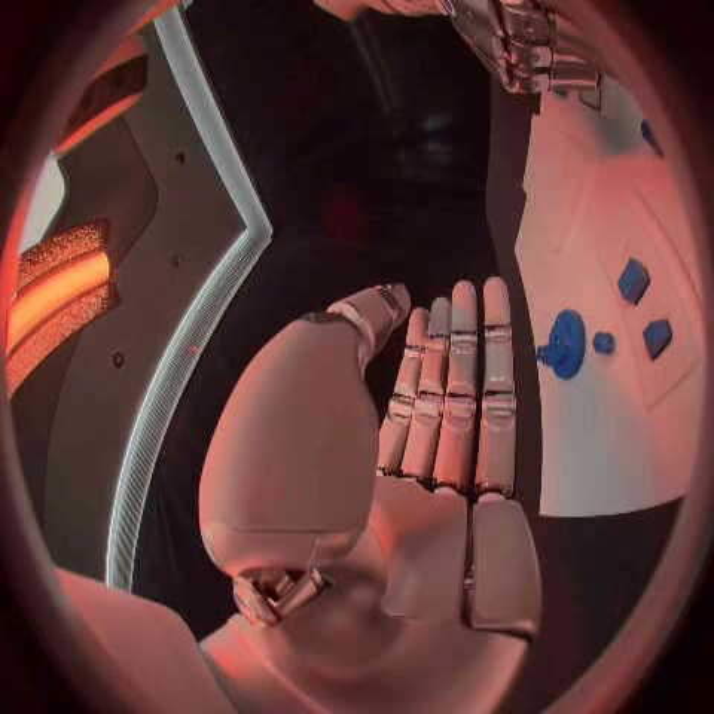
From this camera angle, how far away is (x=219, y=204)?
3.790 ft

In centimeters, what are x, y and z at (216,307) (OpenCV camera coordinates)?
(-111.1, -31.1, 131.5)

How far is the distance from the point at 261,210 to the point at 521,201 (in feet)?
5.996

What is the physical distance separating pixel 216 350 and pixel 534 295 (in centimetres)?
167.8

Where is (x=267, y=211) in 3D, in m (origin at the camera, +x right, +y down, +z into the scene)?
(-0.811, -1.028, 1.488)

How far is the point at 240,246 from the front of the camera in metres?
1.372

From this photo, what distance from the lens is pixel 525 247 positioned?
0.806 ft

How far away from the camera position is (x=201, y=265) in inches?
46.14

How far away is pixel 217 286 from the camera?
1.296 meters

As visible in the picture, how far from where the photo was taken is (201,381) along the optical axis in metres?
1.222

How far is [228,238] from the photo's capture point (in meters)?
1.294

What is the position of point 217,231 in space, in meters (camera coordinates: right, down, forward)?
(-1.091, -0.780, 1.210)

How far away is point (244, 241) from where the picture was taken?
4.570 ft

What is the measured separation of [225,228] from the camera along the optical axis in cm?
125.2
